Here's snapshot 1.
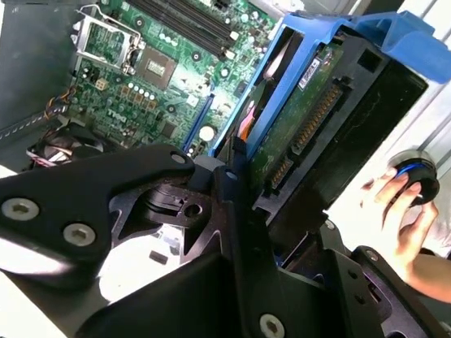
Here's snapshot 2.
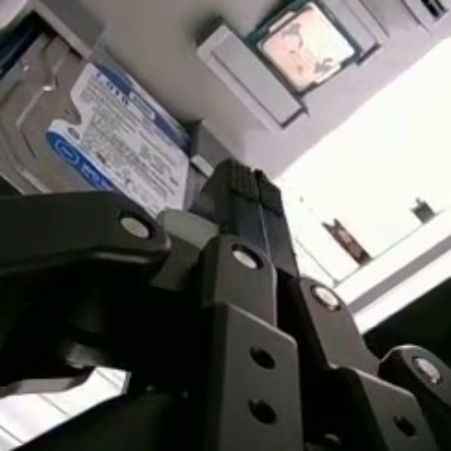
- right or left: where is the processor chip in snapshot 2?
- Right.
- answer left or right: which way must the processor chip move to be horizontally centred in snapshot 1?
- Right.
